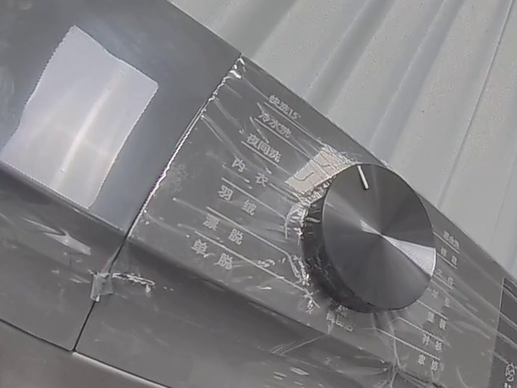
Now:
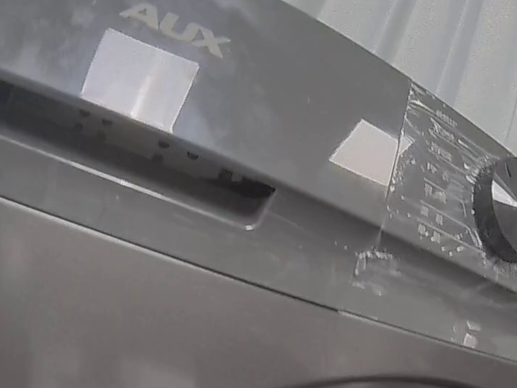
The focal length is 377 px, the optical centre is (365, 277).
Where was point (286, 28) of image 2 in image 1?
out of view
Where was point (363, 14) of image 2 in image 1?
[311, 46]
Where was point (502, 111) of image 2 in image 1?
[447, 161]
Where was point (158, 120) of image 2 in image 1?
out of view
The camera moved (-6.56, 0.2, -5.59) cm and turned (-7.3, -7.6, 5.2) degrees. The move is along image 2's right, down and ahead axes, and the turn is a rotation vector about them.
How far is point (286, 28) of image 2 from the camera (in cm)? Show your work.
Same point in image 1: out of view, so can't triangulate
Depth by eye ≈ 14.5 cm
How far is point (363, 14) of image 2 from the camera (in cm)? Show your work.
Same point in image 1: (311, 46)
Lens distortion: too large to triangulate
Depth by eye ≈ 70.7 cm
